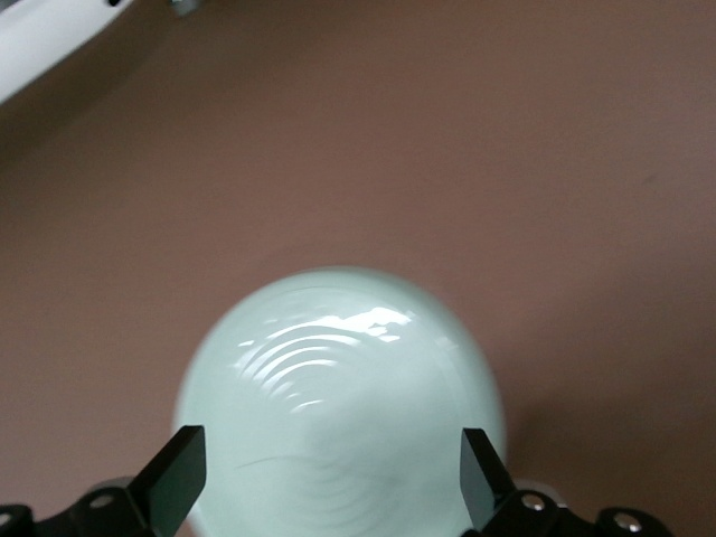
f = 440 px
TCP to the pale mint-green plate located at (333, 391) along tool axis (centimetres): 6
